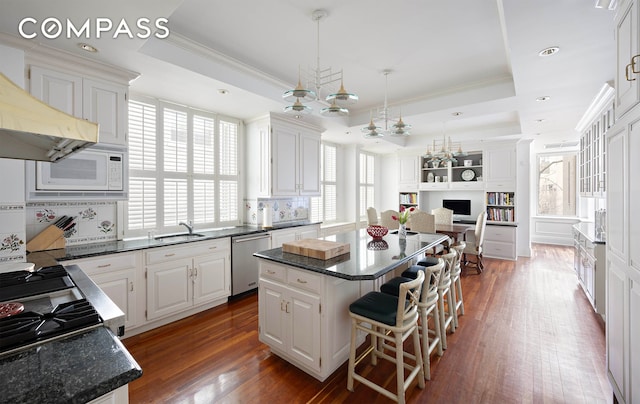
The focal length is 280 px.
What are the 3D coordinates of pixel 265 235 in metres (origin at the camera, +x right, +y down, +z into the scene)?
(-0.79, 0.49, 4.13)

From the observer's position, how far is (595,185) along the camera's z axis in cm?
421

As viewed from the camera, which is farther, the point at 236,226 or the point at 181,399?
the point at 236,226

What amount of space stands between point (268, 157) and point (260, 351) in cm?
262

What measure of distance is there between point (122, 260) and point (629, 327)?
380cm

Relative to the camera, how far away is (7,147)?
1.60 metres

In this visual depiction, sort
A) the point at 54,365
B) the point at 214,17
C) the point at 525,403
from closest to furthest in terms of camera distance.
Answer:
the point at 54,365
the point at 525,403
the point at 214,17

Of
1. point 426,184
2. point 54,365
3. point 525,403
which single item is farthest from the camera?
point 426,184

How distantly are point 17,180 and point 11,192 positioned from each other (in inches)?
3.9

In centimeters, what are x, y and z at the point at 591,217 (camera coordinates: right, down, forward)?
(635, 36, 662)

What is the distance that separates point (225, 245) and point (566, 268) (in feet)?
20.1

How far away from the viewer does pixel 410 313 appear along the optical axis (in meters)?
1.97

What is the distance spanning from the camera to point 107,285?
262 centimetres

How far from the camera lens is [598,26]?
2.01m

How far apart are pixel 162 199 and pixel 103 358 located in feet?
9.96

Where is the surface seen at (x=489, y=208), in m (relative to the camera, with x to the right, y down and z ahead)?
(3.88, 0.15, 6.48)

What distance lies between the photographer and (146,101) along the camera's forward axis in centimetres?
342

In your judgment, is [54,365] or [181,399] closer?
[54,365]

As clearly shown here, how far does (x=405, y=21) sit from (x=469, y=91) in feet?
6.14

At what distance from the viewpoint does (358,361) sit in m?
2.20

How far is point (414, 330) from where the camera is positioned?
2.04m

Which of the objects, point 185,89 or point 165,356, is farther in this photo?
point 185,89

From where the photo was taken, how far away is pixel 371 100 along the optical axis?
4.41 m
